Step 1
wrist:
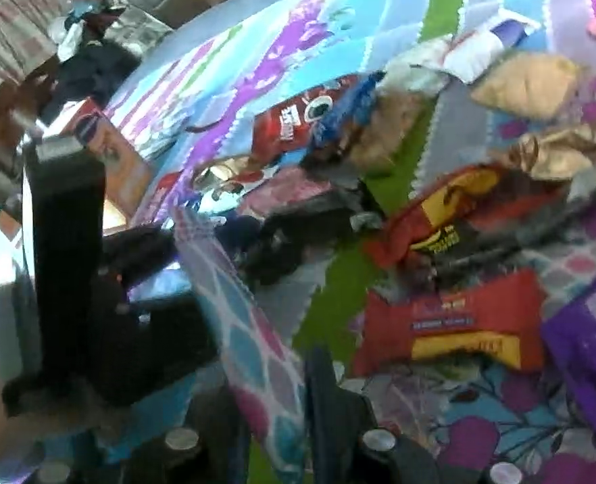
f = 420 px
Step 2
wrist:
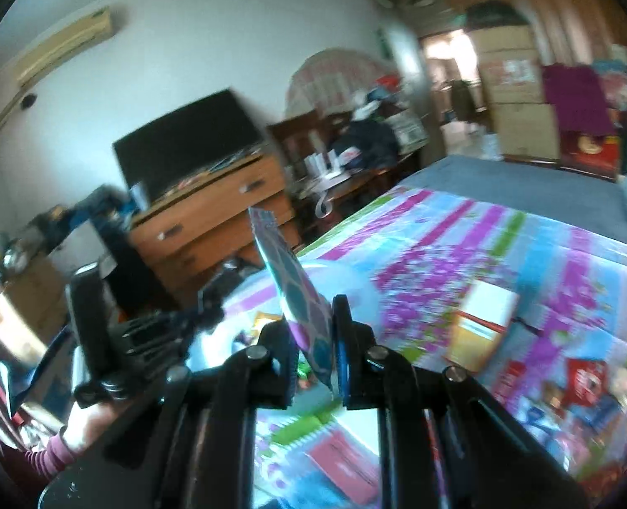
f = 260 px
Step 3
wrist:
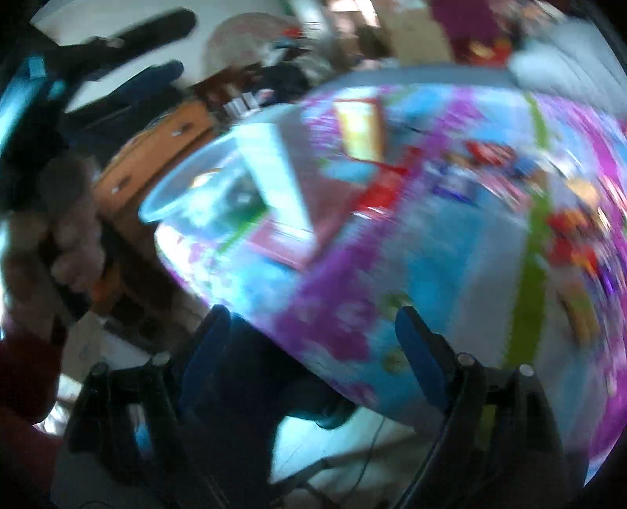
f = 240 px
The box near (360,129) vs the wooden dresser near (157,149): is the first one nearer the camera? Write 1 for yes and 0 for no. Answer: 1
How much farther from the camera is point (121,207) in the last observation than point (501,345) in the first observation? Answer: 30.4 inches
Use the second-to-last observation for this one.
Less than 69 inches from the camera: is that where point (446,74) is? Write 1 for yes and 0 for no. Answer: 0
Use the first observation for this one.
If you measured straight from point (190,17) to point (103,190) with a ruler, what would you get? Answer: approx. 111.7 inches
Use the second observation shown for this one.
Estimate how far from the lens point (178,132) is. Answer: approx. 48.7 inches
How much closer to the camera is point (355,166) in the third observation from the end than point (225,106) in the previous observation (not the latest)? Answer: 42.6 inches
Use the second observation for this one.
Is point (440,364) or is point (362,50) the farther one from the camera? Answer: point (362,50)
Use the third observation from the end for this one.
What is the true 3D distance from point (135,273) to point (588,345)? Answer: approx. 9.0 inches
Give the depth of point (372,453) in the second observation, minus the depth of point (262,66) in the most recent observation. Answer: -56.6 inches
